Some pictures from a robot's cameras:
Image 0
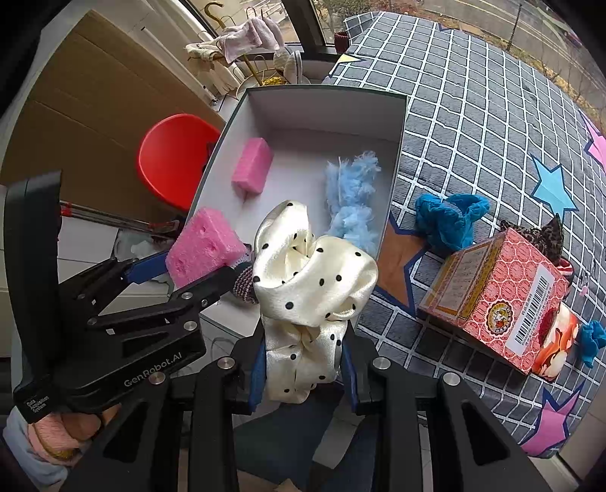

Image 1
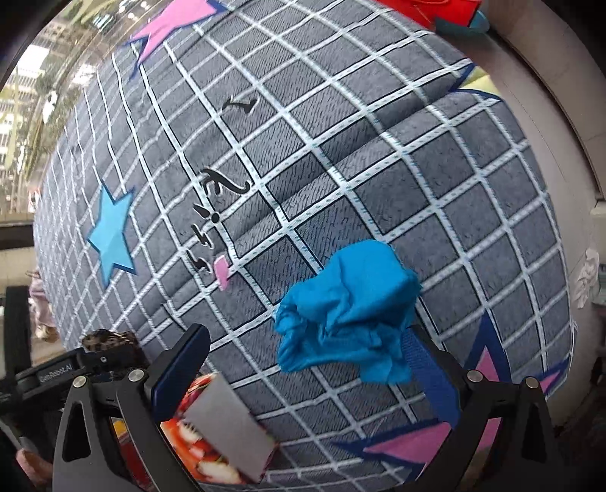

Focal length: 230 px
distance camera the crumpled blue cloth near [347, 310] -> 9.8 centimetres
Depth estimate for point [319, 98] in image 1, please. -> 13.3 centimetres
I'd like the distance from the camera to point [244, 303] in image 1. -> 16.0 centimetres
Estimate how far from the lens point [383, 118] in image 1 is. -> 12.5 centimetres
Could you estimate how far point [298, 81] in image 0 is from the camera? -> 83.1 centimetres
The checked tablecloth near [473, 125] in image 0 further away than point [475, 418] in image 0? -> Yes
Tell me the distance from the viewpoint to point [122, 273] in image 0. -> 13.7 centimetres
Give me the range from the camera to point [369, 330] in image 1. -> 10.5 centimetres
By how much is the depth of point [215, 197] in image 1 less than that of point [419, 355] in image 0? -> 8.6 centimetres
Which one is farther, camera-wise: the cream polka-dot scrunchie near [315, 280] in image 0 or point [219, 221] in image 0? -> Point [219, 221] in image 0
